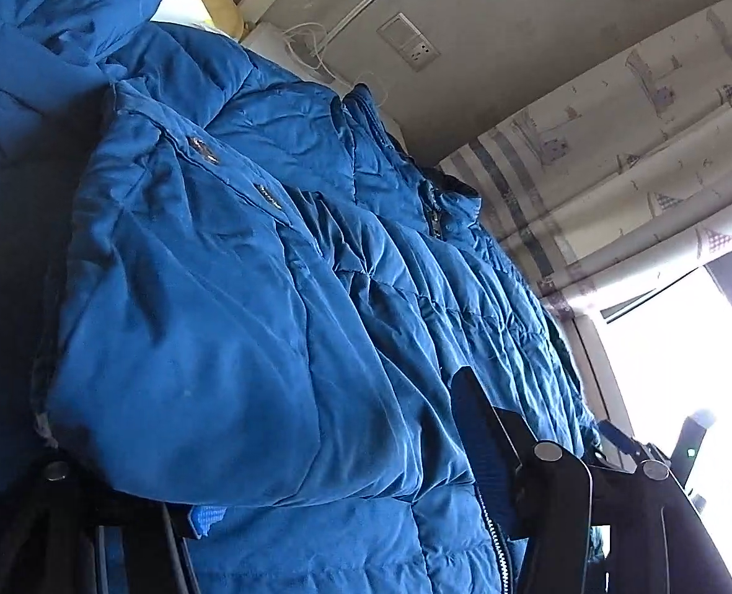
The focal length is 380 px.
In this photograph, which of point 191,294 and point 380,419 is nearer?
point 191,294

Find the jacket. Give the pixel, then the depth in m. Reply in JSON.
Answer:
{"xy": [246, 270], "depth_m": 0.099}

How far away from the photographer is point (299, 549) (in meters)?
0.095

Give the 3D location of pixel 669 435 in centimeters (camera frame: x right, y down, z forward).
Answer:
(83.8, 39.0, 76.2)

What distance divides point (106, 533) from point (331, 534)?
69 millimetres

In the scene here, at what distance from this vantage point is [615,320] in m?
1.000

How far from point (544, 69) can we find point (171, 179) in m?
1.186

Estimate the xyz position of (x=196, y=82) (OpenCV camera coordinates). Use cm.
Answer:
(-9.2, -11.6, 16.9)

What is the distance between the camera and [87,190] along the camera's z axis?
79 mm

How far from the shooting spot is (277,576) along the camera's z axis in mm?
85

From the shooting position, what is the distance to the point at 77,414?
0.057 metres

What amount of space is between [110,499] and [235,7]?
94.2cm

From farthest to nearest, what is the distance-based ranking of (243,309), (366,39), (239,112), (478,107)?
(478,107), (366,39), (239,112), (243,309)

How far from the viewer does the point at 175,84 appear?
0.159 meters

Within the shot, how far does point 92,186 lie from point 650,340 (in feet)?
4.066

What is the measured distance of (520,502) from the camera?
7.0cm

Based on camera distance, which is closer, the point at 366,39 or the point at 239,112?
the point at 239,112

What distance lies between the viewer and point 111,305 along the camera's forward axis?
0.068 meters
